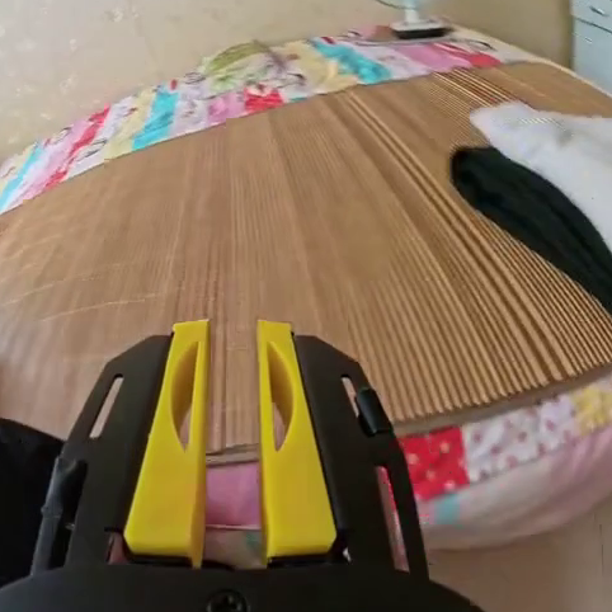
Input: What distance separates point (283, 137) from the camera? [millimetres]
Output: 713 millimetres
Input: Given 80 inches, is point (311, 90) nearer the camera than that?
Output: Yes
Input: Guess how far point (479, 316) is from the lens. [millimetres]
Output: 354 millimetres
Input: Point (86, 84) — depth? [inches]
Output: 50.7 inches
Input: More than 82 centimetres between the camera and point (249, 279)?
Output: No
